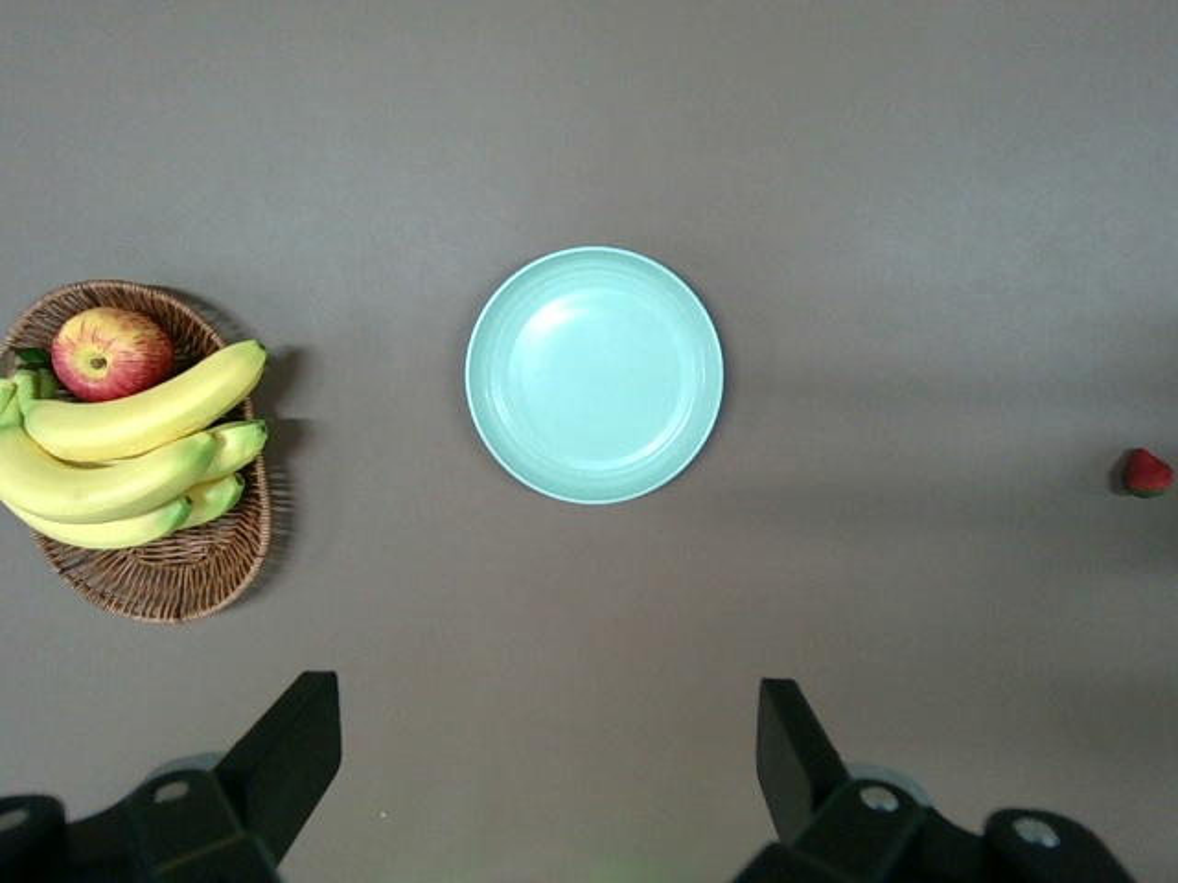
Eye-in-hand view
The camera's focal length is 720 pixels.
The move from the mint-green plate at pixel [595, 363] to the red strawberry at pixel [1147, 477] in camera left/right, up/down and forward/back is 44 centimeters to the right, 9 centimeters down and 0 centimeters back.
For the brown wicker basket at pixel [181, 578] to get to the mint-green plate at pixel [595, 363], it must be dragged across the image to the right.
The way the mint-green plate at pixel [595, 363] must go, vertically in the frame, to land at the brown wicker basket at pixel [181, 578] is down.
